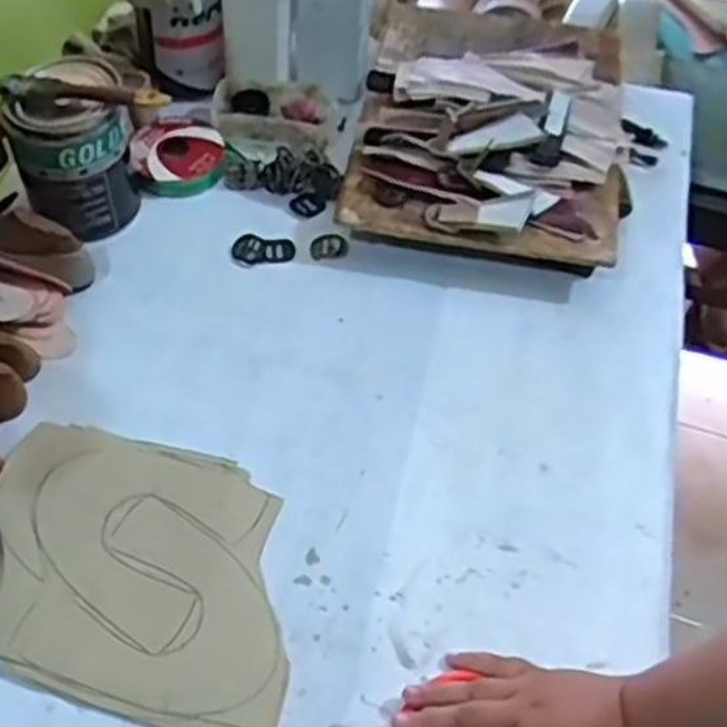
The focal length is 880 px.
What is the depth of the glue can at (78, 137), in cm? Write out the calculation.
Edges: (81, 55), (82, 241)
Physical size ≈ 17.5 cm
Apparent size = sqrt((82 - 81)^2 + (241 - 55)^2) = 186 px
Depth = focal length * physical size / apparent size = 880 * 17.5 / 186 = 82.8 cm
